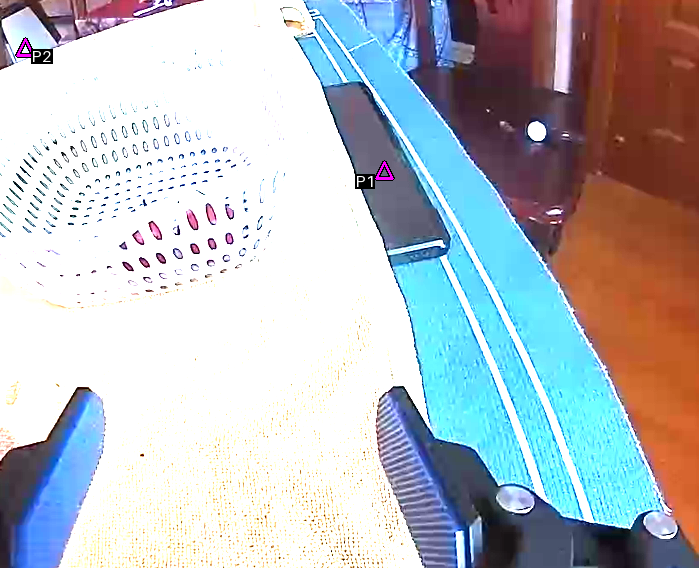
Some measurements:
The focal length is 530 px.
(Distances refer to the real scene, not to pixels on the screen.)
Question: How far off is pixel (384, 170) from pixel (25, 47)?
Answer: 316.5 cm

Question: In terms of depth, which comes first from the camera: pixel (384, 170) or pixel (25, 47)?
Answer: pixel (384, 170)

